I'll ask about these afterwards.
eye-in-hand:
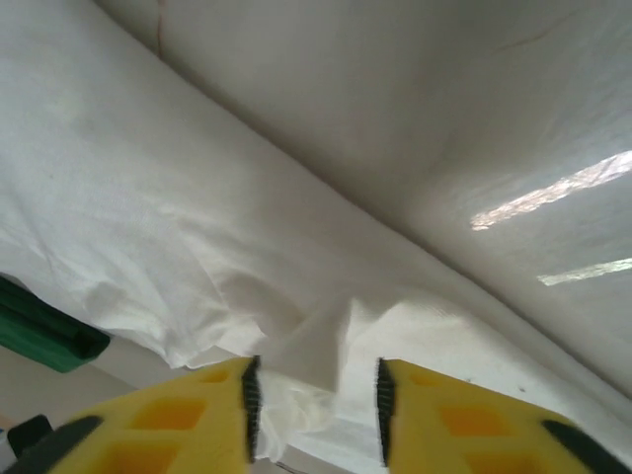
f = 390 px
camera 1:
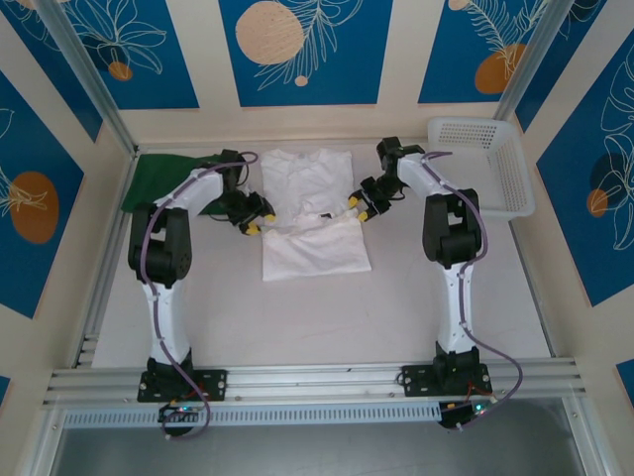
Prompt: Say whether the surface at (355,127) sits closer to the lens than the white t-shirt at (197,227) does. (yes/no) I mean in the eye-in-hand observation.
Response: yes

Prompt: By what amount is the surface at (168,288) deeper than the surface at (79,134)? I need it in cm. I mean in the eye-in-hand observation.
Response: 3.9 centimetres

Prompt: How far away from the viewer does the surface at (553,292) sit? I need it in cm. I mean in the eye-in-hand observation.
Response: 10.1 centimetres

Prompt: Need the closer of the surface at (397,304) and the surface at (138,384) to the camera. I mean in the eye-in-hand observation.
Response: the surface at (397,304)

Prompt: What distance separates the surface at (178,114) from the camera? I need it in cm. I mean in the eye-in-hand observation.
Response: 9.9 centimetres

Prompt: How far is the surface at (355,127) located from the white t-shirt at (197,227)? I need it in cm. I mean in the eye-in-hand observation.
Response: 6.4 centimetres

